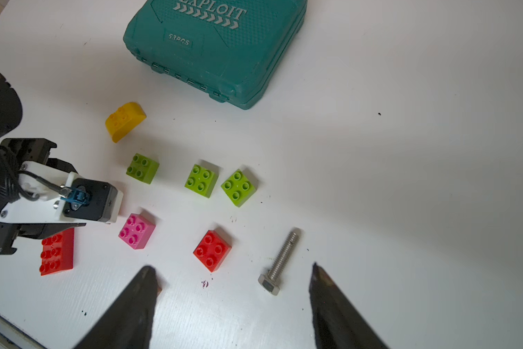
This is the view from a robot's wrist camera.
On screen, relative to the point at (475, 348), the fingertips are higher.
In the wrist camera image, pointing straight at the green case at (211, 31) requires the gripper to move up.
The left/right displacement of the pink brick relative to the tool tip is 12.4 centimeters left.
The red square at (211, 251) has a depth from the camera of 27.6 centimeters.
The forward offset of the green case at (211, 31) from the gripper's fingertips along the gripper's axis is 30.8 centimeters.
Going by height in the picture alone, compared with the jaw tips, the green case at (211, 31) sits higher.
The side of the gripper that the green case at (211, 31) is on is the left.
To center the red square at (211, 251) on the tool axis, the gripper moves 2.6 centimeters left and 13.6 centimeters down.
